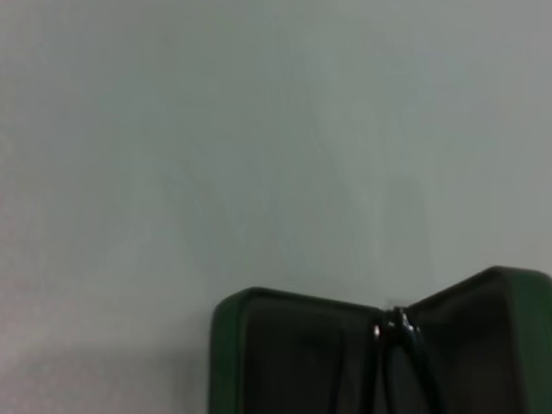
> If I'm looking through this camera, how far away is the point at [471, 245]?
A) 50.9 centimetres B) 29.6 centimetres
B) 29.6 centimetres
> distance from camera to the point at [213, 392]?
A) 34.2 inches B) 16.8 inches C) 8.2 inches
C) 8.2 inches
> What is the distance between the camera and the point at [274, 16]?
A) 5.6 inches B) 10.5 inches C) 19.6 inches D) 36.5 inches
B) 10.5 inches
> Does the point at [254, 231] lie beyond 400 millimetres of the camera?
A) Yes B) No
B) No
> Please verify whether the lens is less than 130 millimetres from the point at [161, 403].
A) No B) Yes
A) No
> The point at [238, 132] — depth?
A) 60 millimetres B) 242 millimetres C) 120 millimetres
B) 242 millimetres
